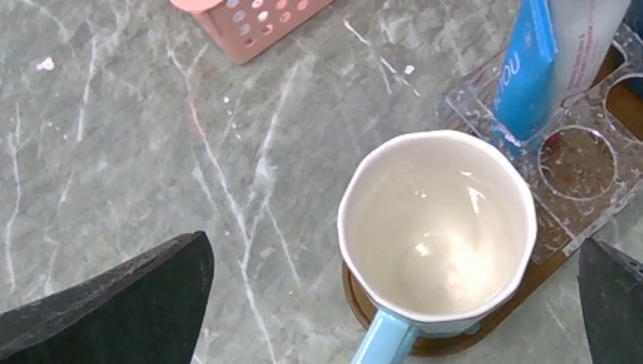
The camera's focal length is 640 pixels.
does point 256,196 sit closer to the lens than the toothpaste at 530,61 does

No.

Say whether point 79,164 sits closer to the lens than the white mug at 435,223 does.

No.

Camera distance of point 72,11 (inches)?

19.8

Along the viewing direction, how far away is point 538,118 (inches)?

11.5

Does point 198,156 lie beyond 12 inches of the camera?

Yes.

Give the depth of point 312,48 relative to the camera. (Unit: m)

0.462

